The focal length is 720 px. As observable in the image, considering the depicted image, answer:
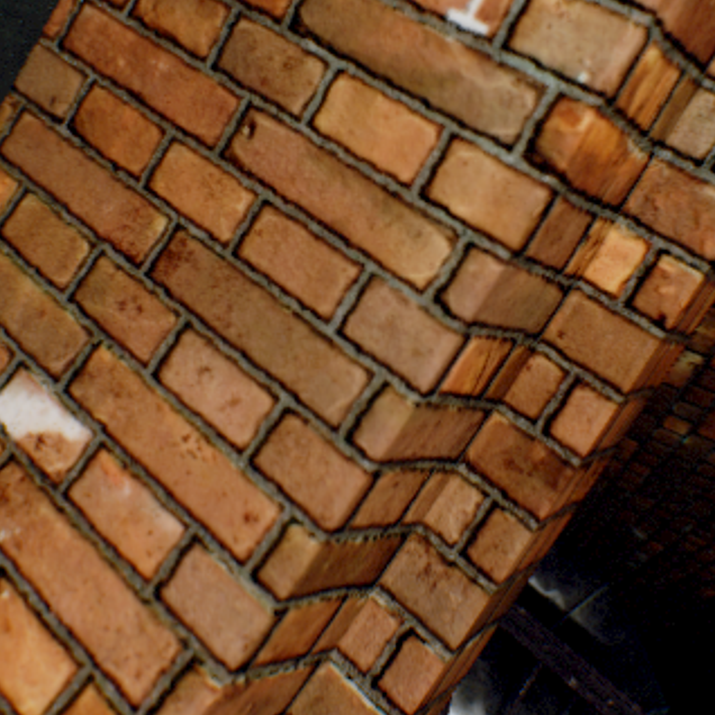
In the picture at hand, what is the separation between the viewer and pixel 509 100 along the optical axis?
0.66 metres

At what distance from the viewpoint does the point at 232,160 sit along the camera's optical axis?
2.63 feet

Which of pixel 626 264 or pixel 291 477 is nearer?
pixel 291 477

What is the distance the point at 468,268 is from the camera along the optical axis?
693 mm

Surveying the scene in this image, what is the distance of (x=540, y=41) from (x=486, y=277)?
0.23m

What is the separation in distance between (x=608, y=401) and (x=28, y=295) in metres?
0.73

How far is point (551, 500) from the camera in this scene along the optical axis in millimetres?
943

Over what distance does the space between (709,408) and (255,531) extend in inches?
101

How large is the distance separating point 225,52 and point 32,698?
702 millimetres

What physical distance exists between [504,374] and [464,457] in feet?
0.46

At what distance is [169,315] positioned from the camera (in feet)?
2.71

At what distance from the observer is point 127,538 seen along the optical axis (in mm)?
804

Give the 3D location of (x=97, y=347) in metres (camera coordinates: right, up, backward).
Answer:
(-0.30, 0.02, -0.85)

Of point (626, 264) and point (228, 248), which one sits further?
point (626, 264)

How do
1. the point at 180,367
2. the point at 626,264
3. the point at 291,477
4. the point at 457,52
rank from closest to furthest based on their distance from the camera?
the point at 457,52
the point at 291,477
the point at 180,367
the point at 626,264

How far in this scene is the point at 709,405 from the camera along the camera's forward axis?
2.84 metres

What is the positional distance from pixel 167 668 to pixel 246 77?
2.03ft

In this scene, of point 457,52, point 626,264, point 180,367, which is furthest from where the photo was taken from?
point 626,264

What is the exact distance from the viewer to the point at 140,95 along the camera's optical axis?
2.80 ft

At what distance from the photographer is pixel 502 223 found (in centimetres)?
67

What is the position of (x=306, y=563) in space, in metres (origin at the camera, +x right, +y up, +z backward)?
(-0.05, -0.19, -0.75)

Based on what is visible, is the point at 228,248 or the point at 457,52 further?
the point at 228,248

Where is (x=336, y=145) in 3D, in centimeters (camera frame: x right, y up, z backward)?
(-2, 23, -75)
